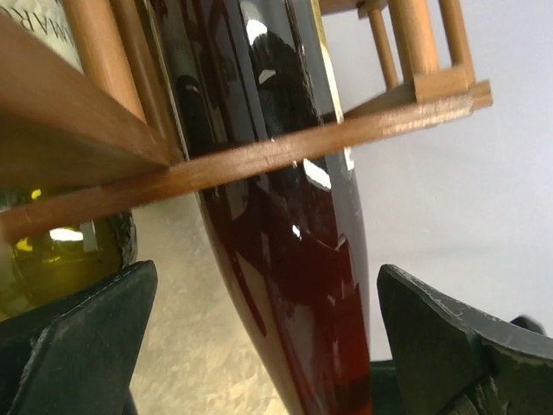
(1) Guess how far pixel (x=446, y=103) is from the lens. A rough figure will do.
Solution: 13 centimetres
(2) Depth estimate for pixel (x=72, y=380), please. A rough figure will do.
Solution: 9 centimetres
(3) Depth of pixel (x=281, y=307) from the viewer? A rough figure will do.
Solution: 15 centimetres
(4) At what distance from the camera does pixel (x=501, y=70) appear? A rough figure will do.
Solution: 37 centimetres
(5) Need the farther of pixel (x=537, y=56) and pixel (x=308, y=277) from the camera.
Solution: pixel (x=537, y=56)
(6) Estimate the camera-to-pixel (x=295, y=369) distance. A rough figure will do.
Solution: 16 centimetres
